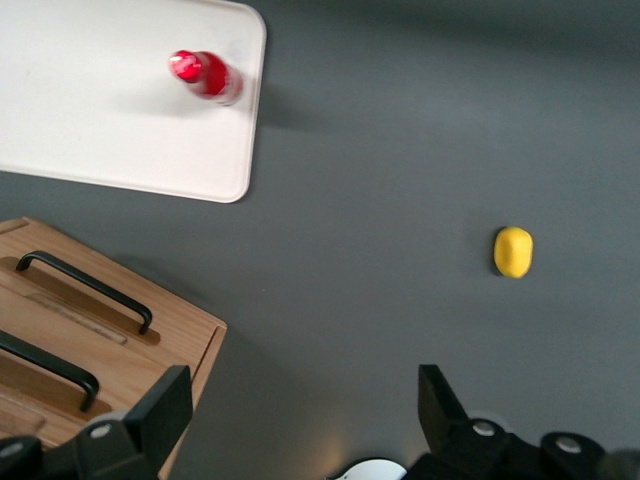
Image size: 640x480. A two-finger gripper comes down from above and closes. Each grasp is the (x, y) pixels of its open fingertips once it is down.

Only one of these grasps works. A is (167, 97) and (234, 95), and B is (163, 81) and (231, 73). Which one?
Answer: B

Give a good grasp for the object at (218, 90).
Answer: [[170, 90], [228, 59]]

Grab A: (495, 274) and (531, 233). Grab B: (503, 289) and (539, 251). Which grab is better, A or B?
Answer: A

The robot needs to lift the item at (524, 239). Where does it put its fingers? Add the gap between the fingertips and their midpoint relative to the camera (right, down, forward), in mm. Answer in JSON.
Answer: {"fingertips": [[501, 275], [516, 223]], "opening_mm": 87, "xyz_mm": [293, 16, 611]}

